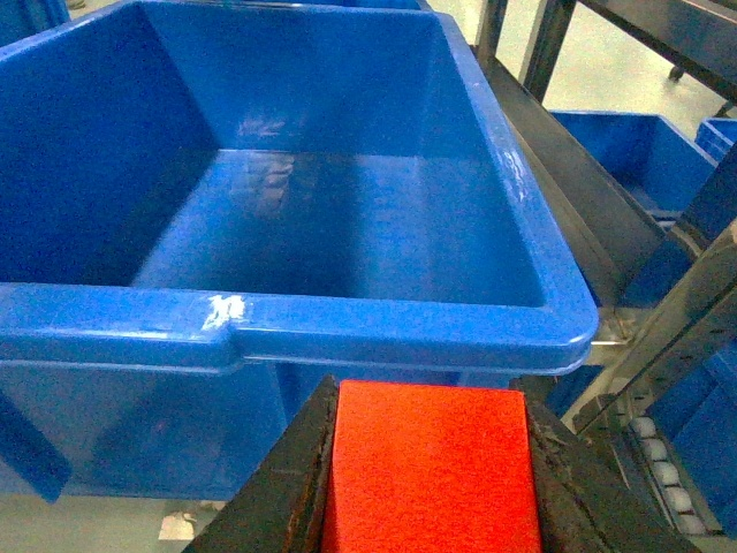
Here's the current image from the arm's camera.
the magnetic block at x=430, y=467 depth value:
7.4 centimetres
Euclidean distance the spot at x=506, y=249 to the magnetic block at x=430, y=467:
14.9 centimetres
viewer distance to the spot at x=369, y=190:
54.2 centimetres
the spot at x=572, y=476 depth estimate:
6.8 centimetres
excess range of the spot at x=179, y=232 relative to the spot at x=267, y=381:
29.8 centimetres
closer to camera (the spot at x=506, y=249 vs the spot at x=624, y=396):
the spot at x=506, y=249
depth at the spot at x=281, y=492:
6.5 centimetres
